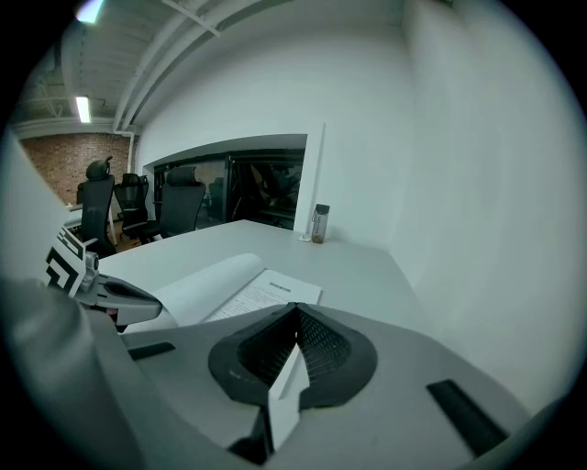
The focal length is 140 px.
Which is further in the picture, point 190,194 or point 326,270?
point 190,194

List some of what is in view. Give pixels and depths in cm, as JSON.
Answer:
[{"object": "book", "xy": [249, 285], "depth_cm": 32.3}]

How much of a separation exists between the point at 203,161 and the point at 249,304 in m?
2.005

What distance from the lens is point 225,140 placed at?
934 millimetres

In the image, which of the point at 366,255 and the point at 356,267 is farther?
the point at 366,255

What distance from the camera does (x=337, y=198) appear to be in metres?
0.776

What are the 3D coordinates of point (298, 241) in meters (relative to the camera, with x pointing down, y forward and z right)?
(0.025, 0.701, 0.020)

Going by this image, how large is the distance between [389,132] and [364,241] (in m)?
0.646

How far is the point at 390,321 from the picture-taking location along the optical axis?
0.249 metres

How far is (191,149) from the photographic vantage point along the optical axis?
1113 millimetres

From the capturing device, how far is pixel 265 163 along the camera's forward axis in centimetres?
118.0

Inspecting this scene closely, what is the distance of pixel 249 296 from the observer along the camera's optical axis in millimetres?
284

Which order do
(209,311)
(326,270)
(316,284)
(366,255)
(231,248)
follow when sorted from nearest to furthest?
(209,311) < (316,284) < (326,270) < (231,248) < (366,255)

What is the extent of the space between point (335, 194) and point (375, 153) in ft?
1.069

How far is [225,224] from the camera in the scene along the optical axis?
843 millimetres

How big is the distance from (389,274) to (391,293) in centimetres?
14.1

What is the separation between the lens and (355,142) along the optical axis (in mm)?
659

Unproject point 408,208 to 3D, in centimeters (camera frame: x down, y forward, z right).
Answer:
(-13.7, 55.9, 55.5)
